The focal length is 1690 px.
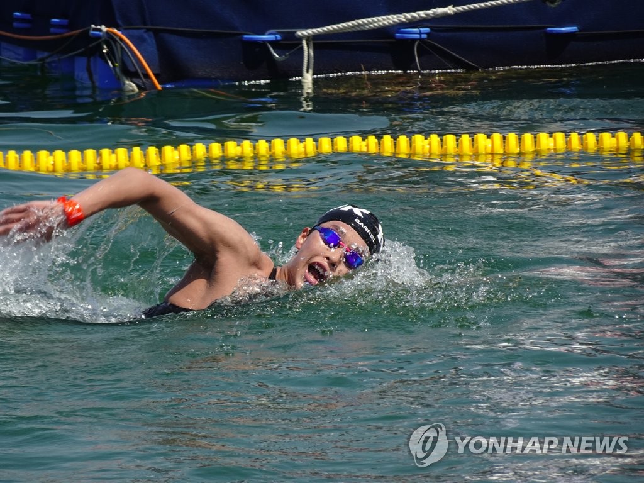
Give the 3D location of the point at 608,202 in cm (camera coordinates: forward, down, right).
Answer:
(1315, -30, 223)

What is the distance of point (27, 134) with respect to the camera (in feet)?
57.7

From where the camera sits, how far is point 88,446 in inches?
219

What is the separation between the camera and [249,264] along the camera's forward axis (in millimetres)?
8477

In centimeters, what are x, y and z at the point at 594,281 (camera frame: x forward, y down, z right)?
(934, 22, 150)

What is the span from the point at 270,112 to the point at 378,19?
2.16 m

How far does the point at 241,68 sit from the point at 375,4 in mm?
1908

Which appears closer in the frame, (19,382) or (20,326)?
(19,382)

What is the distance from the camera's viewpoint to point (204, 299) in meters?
8.43

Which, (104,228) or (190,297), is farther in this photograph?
(104,228)

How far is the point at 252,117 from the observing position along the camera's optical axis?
18875 millimetres

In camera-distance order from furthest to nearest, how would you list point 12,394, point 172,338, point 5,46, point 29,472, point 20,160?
point 5,46, point 20,160, point 172,338, point 12,394, point 29,472

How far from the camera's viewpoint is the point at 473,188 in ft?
47.0

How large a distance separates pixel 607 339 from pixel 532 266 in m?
2.80

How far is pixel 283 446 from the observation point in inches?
221

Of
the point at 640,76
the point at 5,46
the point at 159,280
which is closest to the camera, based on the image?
the point at 159,280

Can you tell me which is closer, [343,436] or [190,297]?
[343,436]

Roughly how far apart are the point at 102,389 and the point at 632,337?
2.47 meters

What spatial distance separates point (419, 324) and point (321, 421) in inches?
85.0

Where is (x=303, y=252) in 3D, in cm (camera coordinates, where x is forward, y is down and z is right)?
(891, 6, -10)

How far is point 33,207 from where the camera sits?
21.2 ft

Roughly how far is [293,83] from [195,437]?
1660 cm

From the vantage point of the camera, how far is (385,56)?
2250cm
